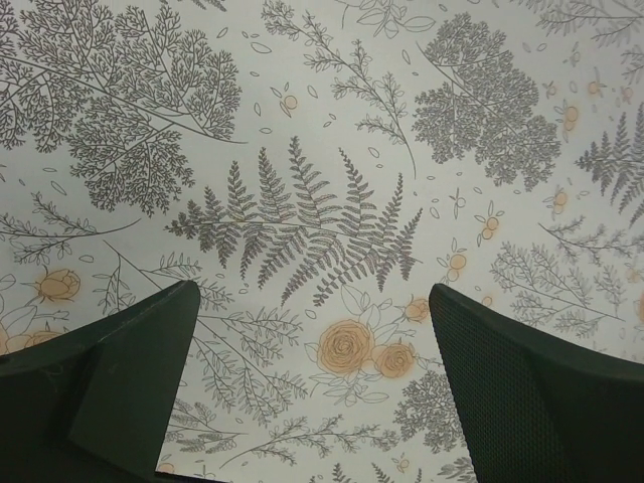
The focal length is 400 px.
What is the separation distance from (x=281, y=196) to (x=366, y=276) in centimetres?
7.7

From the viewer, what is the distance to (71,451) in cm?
7.5

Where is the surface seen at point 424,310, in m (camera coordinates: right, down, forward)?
(0.077, 0.046, 0.277)

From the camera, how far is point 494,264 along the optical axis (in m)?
0.28

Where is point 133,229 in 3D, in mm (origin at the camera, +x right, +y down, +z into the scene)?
(-99, -8, 215)

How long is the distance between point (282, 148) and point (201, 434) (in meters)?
0.19

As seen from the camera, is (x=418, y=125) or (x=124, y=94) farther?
(x=418, y=125)

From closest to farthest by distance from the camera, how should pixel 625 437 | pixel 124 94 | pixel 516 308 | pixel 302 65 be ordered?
pixel 625 437 → pixel 124 94 → pixel 302 65 → pixel 516 308

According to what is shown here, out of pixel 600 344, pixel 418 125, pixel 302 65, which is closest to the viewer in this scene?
pixel 302 65

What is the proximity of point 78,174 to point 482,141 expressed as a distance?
9.58 inches

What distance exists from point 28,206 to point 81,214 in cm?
2.4

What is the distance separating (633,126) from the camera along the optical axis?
29.3 cm

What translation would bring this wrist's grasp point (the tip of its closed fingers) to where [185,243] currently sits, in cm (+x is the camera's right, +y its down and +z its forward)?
(-7.1, -1.9, 7.4)

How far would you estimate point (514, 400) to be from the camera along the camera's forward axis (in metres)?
0.09

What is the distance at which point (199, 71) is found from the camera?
0.21 metres

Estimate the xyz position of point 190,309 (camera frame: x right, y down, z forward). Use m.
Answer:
(-0.045, 0.024, 0.145)

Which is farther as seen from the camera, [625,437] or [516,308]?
[516,308]

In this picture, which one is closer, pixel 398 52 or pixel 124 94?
pixel 124 94

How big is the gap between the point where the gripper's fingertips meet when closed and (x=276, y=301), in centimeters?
10.0

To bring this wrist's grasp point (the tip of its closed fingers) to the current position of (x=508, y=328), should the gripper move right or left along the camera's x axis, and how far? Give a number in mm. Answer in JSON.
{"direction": "right", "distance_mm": 50}

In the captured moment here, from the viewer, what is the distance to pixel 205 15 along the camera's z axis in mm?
202

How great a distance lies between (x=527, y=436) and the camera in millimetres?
81

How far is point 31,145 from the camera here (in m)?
0.19

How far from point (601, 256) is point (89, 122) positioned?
14.54 inches

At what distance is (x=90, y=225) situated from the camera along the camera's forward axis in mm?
208

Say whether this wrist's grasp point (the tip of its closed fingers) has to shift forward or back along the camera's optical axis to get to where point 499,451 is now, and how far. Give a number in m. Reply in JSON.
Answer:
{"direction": "back", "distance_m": 0.056}

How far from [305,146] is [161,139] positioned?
0.08 metres
